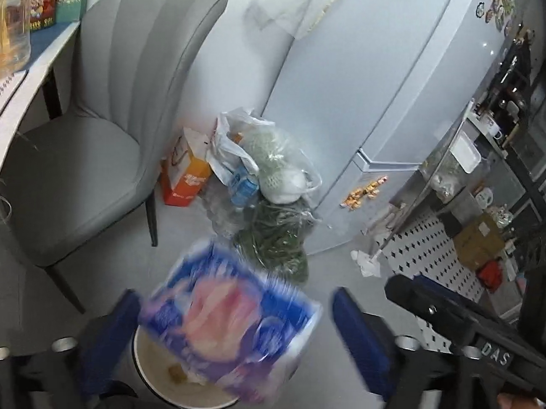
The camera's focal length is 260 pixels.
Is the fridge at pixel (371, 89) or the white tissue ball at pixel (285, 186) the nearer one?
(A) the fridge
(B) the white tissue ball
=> A
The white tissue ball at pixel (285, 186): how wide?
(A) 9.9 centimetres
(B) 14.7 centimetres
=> B
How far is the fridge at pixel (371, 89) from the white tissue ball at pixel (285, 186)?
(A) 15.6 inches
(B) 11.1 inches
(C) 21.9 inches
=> A
